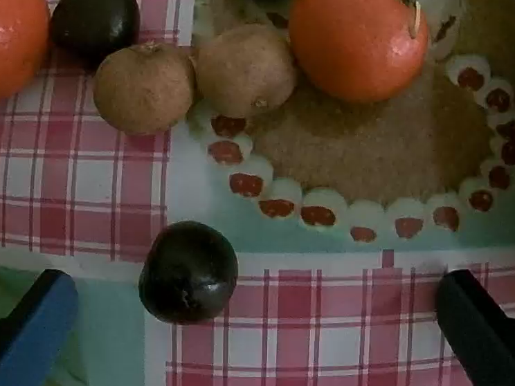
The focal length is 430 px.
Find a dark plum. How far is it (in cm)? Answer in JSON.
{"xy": [187, 271], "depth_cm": 9.5}
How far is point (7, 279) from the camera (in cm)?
11.3
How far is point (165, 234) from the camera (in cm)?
10.0
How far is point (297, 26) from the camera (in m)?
0.101
